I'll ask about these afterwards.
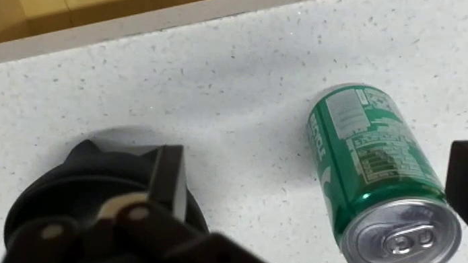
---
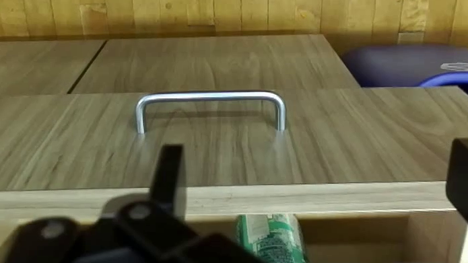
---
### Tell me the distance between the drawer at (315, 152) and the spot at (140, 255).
About 24.2 cm

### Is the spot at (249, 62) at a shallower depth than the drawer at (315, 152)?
No

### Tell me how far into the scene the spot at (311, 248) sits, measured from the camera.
About 44.9 cm

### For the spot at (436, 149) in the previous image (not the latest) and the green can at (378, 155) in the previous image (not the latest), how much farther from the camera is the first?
About 9.2 cm

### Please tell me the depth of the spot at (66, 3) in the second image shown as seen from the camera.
About 102.9 cm

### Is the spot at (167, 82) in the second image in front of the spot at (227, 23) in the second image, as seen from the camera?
Yes

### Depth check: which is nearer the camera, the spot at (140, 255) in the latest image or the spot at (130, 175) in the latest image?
The spot at (140, 255) in the latest image

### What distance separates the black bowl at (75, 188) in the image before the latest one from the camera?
About 27.2 cm

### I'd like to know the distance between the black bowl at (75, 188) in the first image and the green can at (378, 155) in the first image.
About 16.2 cm

